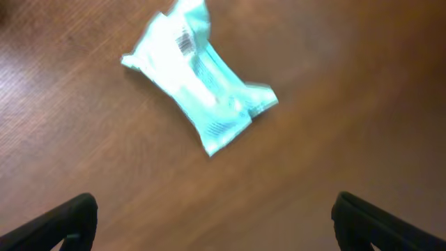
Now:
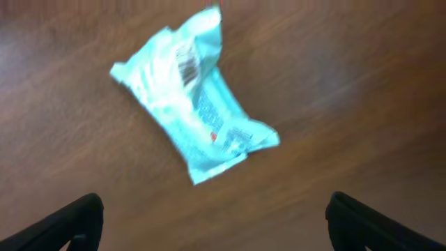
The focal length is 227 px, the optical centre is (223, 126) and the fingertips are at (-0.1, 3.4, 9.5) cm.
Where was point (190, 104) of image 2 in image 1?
[192, 72]
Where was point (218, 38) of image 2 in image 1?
[205, 13]
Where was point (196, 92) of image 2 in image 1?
[195, 62]
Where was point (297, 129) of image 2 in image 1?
[294, 88]
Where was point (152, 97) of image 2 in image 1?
[159, 71]
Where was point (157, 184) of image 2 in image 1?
[176, 163]
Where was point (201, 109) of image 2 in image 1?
[202, 77]
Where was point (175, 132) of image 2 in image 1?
[183, 99]
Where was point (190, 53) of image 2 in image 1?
[184, 30]
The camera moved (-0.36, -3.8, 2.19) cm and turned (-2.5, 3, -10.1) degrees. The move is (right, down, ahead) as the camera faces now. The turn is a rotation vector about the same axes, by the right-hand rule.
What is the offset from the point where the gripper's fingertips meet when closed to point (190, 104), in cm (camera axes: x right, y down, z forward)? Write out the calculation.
Match in image 1: (192, 72)
Lens distortion: small
Corrected for the turn = (192, 72) rotated by (2.5, -3, 10.1) degrees = (190, 55)
Parallax in y = 55 − 104 = -49 px
Pixels from centre = 55 − 126 = -71 px
Depth = (focal length × move down − pixels from centre × move ahead) ÷ parallax = (227 × (-3.8) − (-71) × 2.19) ÷ (-49) = (-862.6 − (-155.49)) ÷ (-49) = -707.11 ÷ (-49) = 14.4 cm
Right of the camera = (x − centre x) × depth ÷ focal length = (190 − 223) × 14.4 ÷ 227 = -2.1 cm
Down from the camera = (y − centre y) × depth ÷ focal length = (104 − 126) × 14.4 ÷ 227 = -1.4 cm
Offset = (right, down, depth) − fingertips = (-2.1, -1.4, 14.4) − (-0.1, 3.4, 9.5) = (-2.0, -4.8, 4.9) cm
Would the fingertips close on that exact spot? no
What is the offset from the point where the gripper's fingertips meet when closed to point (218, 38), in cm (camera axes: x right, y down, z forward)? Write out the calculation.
Match in image 1: (205, 13)
Lens distortion: small
Corrected for the turn = (205, 13) rotated by (2.5, -3, 10.1) degrees = (214, -3)
Parallax in y = -3 − 38 = -41 px
Pixels from centre = -3 − 126 = -129 px
Depth = (focal length × move down − pixels from centre × move ahead) ÷ parallax = (227 × (-3.8) − (-129) × 2.19) ÷ (-41) = (-862.6 − (-282.51)) ÷ (-41) = -580.09 ÷ (-41) = 14.1 cm
Right of the camera = (x − centre x) × depth ÷ focal length = (218 − 223) × 14.1 ÷ 227 = -0.3 cm
Down from the camera = (y − centre y) × depth ÷ focal length = (38 − 126) × 14.1 ÷ 227 = -5.5 cm
Offset = (right, down, depth) − fingertips = (-0.3, -5.5, 14.1) − (-0.1, 3.4, 9.5) = (-0.2, -8.9, 4.6) cm
Would the fingertips close on that exact spot? no
